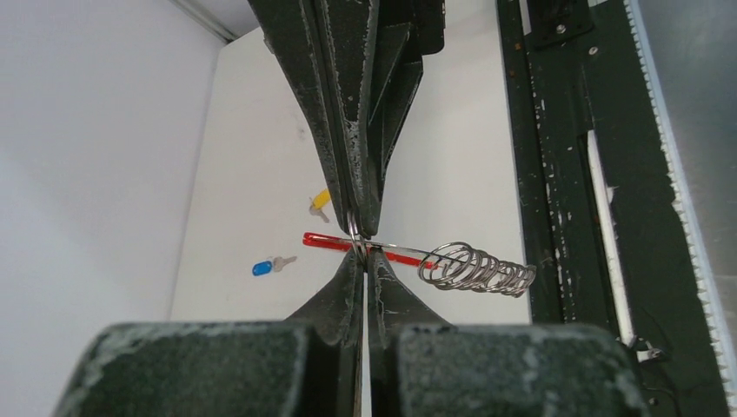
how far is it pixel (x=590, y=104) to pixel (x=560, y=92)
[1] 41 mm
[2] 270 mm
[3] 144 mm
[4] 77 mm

[1]

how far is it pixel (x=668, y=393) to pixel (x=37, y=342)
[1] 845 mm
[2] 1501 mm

[1]

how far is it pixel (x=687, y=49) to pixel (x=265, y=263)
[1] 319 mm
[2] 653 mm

[2]

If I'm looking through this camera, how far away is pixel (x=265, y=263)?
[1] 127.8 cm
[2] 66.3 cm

[2]

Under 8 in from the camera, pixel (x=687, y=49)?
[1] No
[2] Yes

[1]

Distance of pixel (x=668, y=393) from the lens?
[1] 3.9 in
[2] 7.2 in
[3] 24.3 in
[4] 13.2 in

[4]

